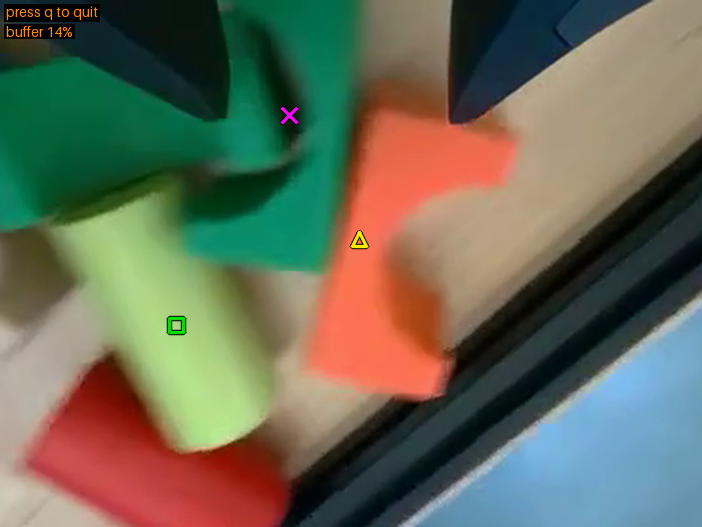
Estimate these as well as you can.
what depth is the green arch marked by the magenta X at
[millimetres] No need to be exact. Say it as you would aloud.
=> One hundred twenty-one millimetres.
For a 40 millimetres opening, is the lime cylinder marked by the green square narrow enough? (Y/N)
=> Y.
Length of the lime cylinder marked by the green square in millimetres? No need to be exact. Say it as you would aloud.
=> Fifty-nine millimetres.
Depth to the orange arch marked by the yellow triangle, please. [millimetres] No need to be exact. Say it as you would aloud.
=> One hundred twenty millimetres.
